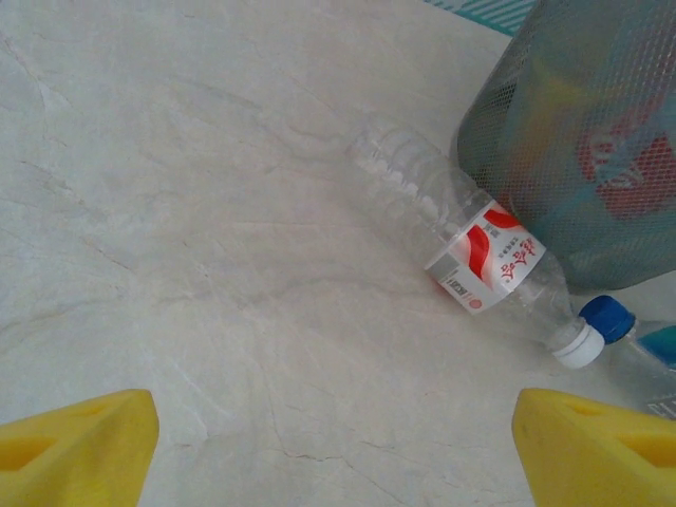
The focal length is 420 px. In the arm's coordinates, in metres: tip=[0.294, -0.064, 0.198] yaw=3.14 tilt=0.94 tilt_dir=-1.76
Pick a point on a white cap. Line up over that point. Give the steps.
White cap: pixel (587, 345)
Going straight down, the gripper lands at: (261, 442)
Error right in the image ≈ 0.205 m
Error up in the image ≈ 0.055 m
Image right, in the arm's axes = (cos(yaw), sin(yaw)) = (cos(3.14), sin(3.14)) = (-1.000, 0.002)
Image up, in the arm's axes = (-sin(yaw), cos(yaw)) = (-0.002, -1.000)
Move = error right · image right + error up · image up = 0.205 · (-1.000, 0.002) + 0.055 · (-0.002, -1.000) = (-0.205, -0.055) m
Target = tip + move = (0.294, -0.064) + (-0.205, -0.055) = (0.089, -0.119) m
Length of the move = √((-0.205)² + (-0.055)²) = 0.212 m
Already lined up (within 0.02 m)? 0.212 ≥ 0.02, so no
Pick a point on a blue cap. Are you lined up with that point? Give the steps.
Blue cap: pixel (604, 312)
Going straight down, the gripper lands at: (261, 442)
Error right in the image ≈ 0.236 m
Error up in the image ≈ 0.083 m
Image right, in the arm's axes = (cos(yaw), sin(yaw)) = (cos(3.14), sin(3.14)) = (-1.000, 0.002)
Image up, in the arm's axes = (-sin(yaw), cos(yaw)) = (-0.002, -1.000)
Move = error right · image right + error up · image up = 0.236 · (-1.000, 0.002) + 0.083 · (-0.002, -1.000) = (-0.236, -0.083) m
Target = tip + move = (0.294, -0.064) + (-0.236, -0.083) = (0.058, -0.147) m
Length of the move = √((-0.236)² + (-0.083)²) = 0.250 m
Lined up (within 0.02 m)? 0.250 ≥ 0.02, so no
